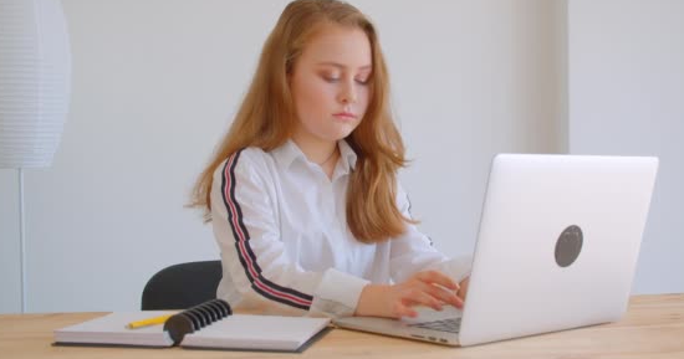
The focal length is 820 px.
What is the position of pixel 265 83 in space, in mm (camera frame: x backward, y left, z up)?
(-1724, 160, 201)

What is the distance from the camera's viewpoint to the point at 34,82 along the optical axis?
8.50 ft

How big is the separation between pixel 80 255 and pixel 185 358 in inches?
88.1

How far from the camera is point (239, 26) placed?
312 centimetres

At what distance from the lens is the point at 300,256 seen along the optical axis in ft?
5.57

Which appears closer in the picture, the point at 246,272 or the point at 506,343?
the point at 506,343

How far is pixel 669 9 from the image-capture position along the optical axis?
322cm

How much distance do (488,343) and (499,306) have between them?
6 cm

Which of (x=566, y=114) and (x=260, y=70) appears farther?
(x=566, y=114)

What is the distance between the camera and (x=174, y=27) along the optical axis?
3072 millimetres

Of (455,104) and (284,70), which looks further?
(455,104)

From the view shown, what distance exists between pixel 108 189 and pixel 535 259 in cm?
231

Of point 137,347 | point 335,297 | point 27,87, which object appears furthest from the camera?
point 27,87

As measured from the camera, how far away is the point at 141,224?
3.07m

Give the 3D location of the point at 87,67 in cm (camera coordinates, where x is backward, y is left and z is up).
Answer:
(-303, 94, 41)

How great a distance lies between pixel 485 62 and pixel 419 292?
2.28 m

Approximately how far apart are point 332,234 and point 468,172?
1.66 m

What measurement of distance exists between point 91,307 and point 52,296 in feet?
0.48

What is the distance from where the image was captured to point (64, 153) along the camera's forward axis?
3.02 m

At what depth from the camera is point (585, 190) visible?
3.39ft

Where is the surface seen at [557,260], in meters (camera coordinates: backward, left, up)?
(-1.04, -0.27, -0.10)

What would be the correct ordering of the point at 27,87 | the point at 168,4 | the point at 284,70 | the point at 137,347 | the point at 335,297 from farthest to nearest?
the point at 168,4 > the point at 27,87 > the point at 284,70 > the point at 335,297 > the point at 137,347

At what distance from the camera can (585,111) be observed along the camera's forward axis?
320 cm
